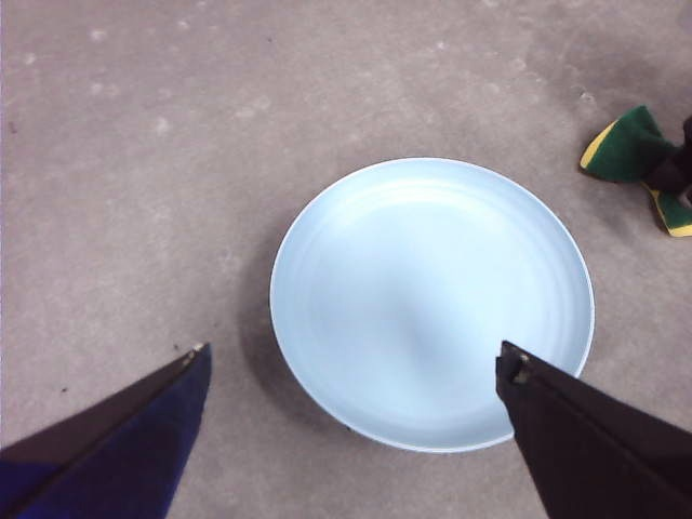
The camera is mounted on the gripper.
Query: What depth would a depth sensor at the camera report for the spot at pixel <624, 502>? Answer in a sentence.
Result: The spot at pixel <624, 502> appears at a camera distance of 2.9 in.
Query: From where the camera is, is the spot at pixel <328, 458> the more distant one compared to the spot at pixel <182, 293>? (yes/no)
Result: No.
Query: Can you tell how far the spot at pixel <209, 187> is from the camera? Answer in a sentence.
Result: In camera coordinates, the spot at pixel <209, 187> has a depth of 15.0 in.
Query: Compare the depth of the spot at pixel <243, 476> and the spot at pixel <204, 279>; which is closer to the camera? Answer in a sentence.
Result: From the camera's viewpoint, the closer of the spot at pixel <243, 476> and the spot at pixel <204, 279> is the spot at pixel <243, 476>.
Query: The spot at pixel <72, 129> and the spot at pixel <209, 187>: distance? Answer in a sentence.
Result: A string stretched from the spot at pixel <72, 129> to the spot at pixel <209, 187> would measure 5.4 in.
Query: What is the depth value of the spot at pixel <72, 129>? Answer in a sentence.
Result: The camera's distance to the spot at pixel <72, 129> comes out to 16.3 in.
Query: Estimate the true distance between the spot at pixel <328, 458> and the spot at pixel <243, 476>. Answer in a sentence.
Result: The segment joining the spot at pixel <328, 458> and the spot at pixel <243, 476> has a length of 2.0 in.
